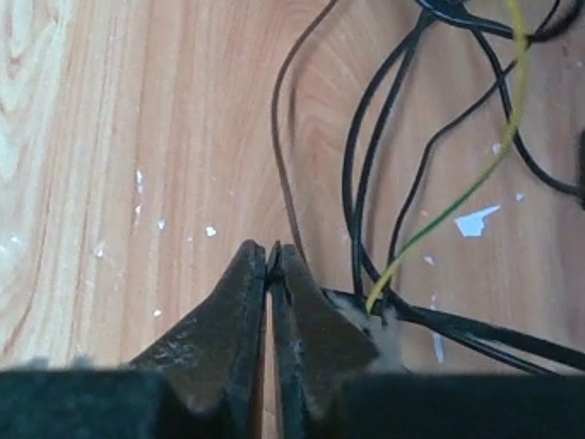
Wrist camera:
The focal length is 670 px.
(1) What is the depth value of the surface at (561, 14)?
Solution: 9.6 inches
(2) At what distance from the camera does the surface at (556, 122) appear?
Solution: 9.3 inches
(3) From the camera, how far is the surface at (479, 228)?
Solution: 8.7 inches
(4) Can you tell me which is farther away, the surface at (62, 229) or the surface at (520, 82)?
Solution: The surface at (520, 82)
(5) Camera distance of the surface at (72, 226)?
Solution: 7.3 inches
(6) What's the depth of the surface at (122, 178) in this frame?
Solution: 7.5 inches
